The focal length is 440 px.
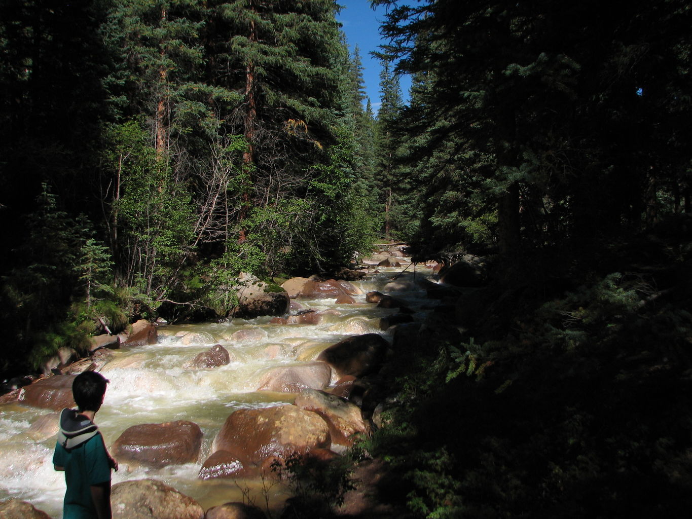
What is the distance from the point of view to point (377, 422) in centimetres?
616

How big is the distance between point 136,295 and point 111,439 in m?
5.67

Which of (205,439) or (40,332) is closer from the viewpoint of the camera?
(205,439)

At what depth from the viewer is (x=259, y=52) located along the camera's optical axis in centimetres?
1552

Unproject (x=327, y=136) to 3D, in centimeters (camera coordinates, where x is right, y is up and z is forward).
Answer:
(-76, 509, 1839)

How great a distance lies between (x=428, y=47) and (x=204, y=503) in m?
9.00

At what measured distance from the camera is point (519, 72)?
18.3 feet

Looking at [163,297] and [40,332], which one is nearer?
[40,332]

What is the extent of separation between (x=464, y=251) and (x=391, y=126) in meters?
3.50

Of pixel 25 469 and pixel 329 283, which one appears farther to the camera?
pixel 329 283

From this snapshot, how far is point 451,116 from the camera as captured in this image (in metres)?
9.73

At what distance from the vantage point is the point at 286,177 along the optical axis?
53.3ft

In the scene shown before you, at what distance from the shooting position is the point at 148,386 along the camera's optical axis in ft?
26.5

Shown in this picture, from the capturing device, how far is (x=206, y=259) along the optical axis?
14867mm

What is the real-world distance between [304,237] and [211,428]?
1033 cm

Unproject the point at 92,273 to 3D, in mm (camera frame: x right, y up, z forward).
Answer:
(-5673, -312, 9938)

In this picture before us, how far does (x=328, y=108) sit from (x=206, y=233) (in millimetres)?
7812

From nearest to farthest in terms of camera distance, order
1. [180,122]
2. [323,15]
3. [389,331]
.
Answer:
[389,331]
[180,122]
[323,15]

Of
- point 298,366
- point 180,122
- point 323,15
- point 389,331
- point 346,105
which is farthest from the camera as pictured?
point 346,105

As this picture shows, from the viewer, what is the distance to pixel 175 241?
1174 cm

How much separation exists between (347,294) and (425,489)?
13.0 meters

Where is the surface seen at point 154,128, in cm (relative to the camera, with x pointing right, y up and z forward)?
(-576, 395, 1339)

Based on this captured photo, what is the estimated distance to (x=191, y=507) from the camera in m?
4.57
